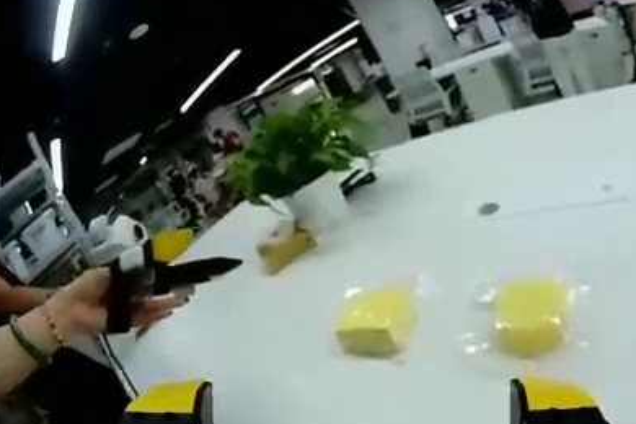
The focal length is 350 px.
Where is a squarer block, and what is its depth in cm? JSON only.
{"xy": [379, 318], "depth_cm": 41.4}
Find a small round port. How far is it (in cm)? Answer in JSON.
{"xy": [488, 209], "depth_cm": 57.7}
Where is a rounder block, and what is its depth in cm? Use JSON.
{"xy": [532, 315], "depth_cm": 29.8}
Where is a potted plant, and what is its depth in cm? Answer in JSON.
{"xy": [300, 159], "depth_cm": 78.2}
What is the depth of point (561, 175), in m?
0.541
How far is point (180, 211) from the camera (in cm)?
537.4
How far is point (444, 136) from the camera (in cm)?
110.6
